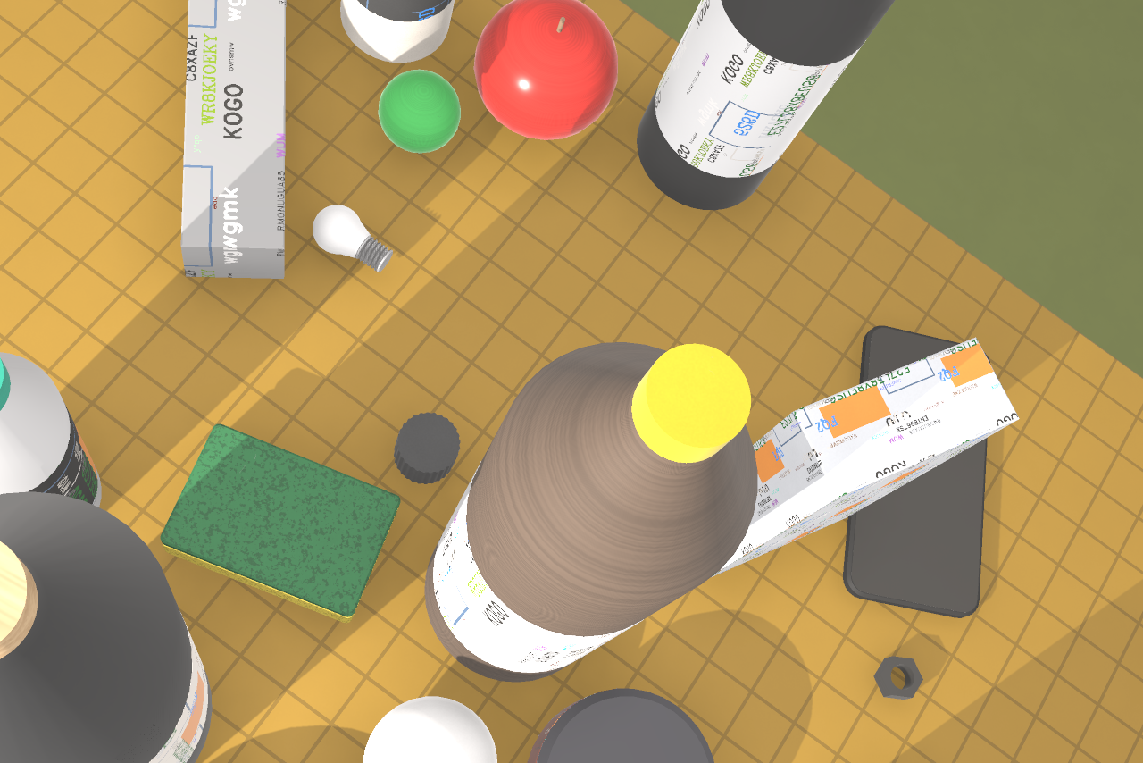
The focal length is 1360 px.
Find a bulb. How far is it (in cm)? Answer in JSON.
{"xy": [348, 237], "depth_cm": 67.9}
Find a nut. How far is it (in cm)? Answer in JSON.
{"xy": [908, 672], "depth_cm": 68.2}
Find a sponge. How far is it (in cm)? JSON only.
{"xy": [280, 523], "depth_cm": 62.3}
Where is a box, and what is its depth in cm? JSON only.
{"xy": [870, 444], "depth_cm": 52.4}
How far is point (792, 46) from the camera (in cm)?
59.7
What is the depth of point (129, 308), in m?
0.667
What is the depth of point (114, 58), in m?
0.707
